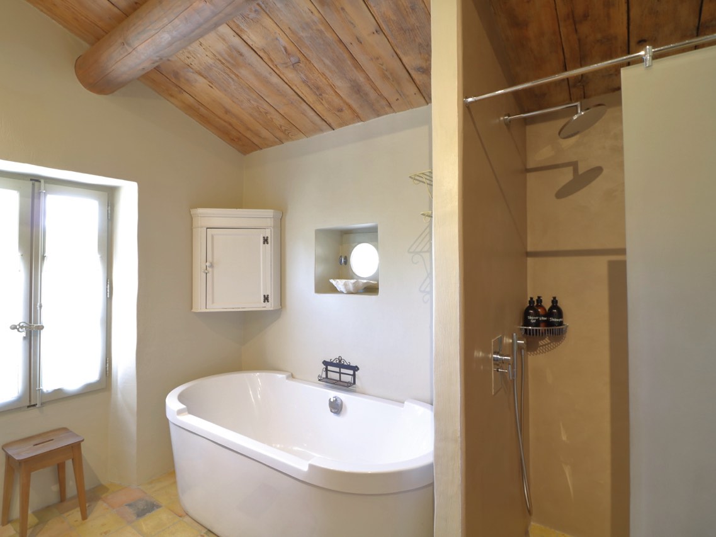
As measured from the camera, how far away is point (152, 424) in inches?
110

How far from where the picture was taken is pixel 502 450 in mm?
1722

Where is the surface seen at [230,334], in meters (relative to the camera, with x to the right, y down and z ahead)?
(-1.09, 0.57, 3.32)

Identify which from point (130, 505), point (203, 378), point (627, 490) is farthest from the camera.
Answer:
point (203, 378)

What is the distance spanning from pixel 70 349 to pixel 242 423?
1271mm

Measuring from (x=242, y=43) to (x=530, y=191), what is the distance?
1885mm

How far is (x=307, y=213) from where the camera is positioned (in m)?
2.97

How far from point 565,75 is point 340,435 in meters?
2.37

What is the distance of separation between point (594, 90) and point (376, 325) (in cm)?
185

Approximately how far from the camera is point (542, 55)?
188 centimetres

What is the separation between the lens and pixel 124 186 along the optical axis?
9.13 ft

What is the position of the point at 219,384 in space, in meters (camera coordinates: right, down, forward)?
(-1.04, 0.87, 2.92)

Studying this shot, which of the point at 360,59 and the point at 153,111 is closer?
the point at 360,59

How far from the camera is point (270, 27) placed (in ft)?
6.75

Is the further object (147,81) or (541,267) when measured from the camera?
(147,81)

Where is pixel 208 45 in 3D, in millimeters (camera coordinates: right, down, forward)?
(-874, -1302, 2263)

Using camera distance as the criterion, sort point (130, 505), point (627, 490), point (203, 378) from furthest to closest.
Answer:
point (203, 378) → point (130, 505) → point (627, 490)

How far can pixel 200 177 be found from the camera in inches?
122

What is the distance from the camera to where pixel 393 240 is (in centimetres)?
251

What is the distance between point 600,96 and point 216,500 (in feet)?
10.0

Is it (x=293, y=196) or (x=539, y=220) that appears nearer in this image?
(x=539, y=220)

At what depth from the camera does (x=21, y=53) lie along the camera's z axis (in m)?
2.19

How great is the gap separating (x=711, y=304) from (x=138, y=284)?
299cm
